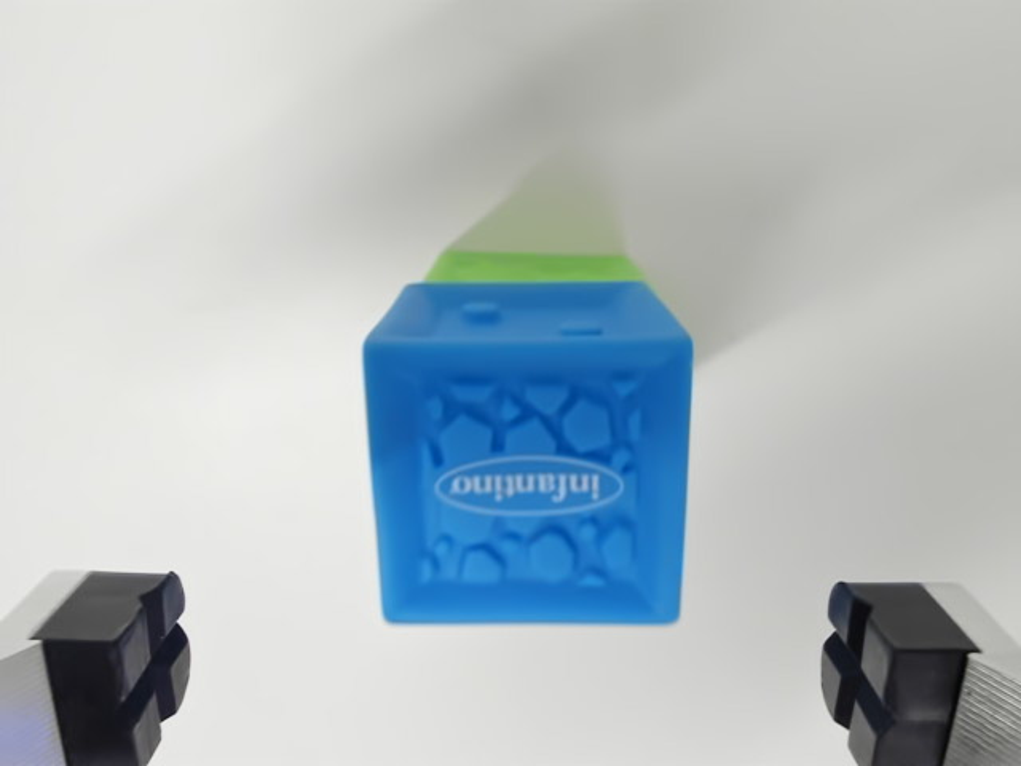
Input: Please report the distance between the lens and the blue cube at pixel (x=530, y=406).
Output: Approximately 5.4 inches
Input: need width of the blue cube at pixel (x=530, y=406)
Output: Approximately 2.1 inches
